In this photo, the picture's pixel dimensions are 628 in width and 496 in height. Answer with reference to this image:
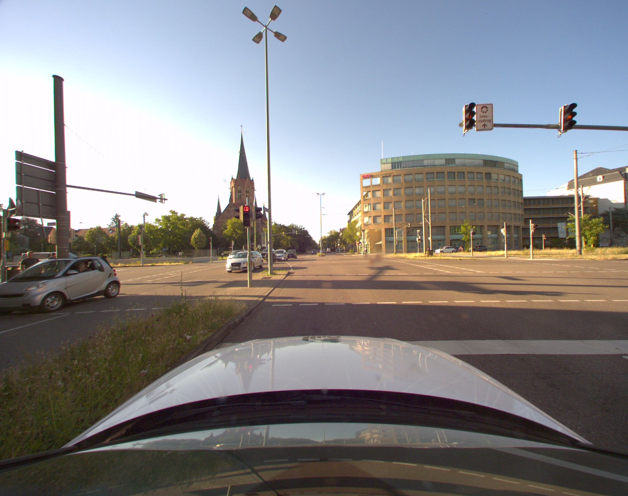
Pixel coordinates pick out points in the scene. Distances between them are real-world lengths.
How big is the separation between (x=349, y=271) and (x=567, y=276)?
10.1 metres

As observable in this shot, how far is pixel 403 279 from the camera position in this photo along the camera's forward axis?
10.5m

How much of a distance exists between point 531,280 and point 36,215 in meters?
24.1

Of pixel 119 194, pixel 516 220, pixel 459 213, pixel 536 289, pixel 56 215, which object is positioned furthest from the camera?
pixel 516 220

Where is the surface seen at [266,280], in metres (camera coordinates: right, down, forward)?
(-2.43, 1.58, 11.05)

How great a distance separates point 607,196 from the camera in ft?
245

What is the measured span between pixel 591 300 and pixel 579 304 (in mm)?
847

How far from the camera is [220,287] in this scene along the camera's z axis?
969 cm

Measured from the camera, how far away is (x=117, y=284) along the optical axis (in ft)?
28.6

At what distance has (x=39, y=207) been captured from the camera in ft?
41.9

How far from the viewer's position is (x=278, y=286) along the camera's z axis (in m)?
9.25

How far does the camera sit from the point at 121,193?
17.0 metres

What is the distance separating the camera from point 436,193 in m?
61.1

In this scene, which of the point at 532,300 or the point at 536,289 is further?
the point at 536,289

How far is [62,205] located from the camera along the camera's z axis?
43.6 ft

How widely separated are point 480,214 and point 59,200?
75598 millimetres

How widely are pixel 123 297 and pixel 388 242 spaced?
201 feet

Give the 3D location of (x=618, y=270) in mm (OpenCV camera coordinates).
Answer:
(16123, 1269, 12613)

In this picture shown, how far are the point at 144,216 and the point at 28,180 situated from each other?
58.3 meters

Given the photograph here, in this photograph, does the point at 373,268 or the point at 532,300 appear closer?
the point at 532,300

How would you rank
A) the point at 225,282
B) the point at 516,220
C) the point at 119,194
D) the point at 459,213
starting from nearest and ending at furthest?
the point at 225,282, the point at 119,194, the point at 459,213, the point at 516,220

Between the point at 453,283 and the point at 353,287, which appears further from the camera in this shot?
the point at 453,283

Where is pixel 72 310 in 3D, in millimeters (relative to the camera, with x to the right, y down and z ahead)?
(-7007, 1808, 6703)
